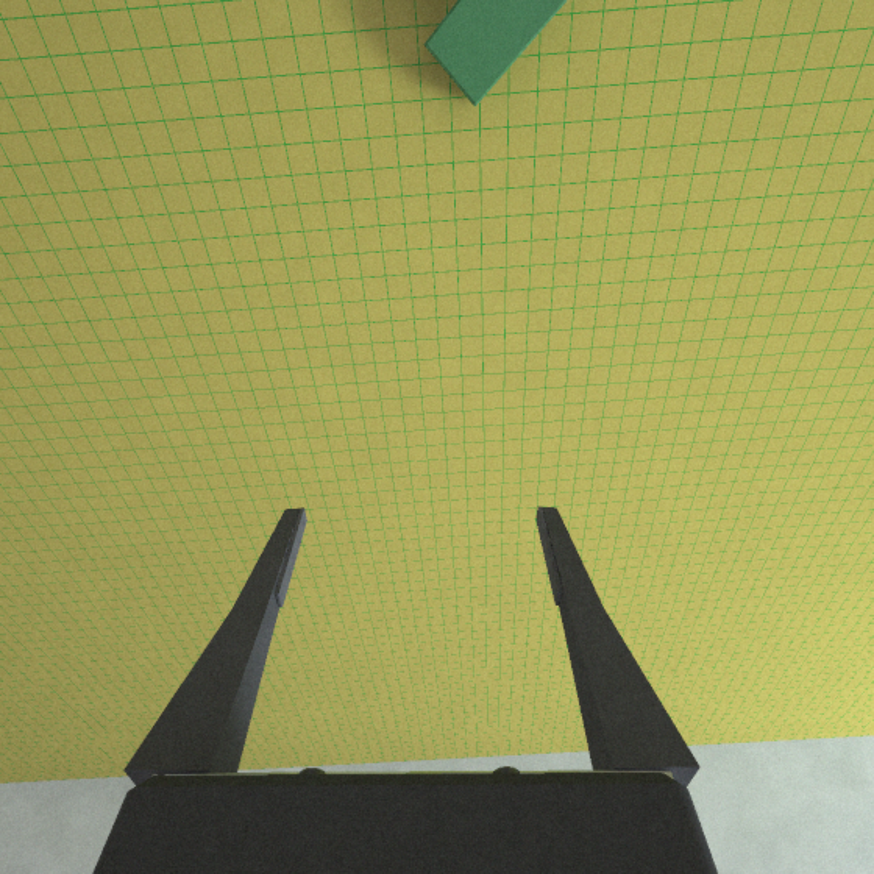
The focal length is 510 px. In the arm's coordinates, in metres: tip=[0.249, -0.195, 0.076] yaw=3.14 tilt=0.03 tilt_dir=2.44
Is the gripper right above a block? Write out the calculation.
Block: pixel (487, 39)
Spot straight below the gripper: (421, 333)
Offset right in the picture ≈ 0.028 m
Offset up in the picture ≈ 0.126 m
Picture right, in the arm's axes = (cos(yaw), sin(yaw)) = (cos(3.14), sin(3.14)) = (-1.000, 0.002)
Picture up, in the arm's axes = (-sin(yaw), cos(yaw)) = (-0.002, -1.000)
Move = offset right * picture right + offset up * picture up = 0.028 * (-1.000, 0.002) + 0.126 * (-0.002, -1.000) = (-0.028, -0.126) m
New position = tip + move = (0.249, -0.195) + (-0.028, -0.126) = (0.221, -0.321) m
Length of the move = sqrt((-0.028)^2 + (-0.126)^2) = 0.129 m
Lined up (within 0.02 m)? 0.129 >= 0.02, so no
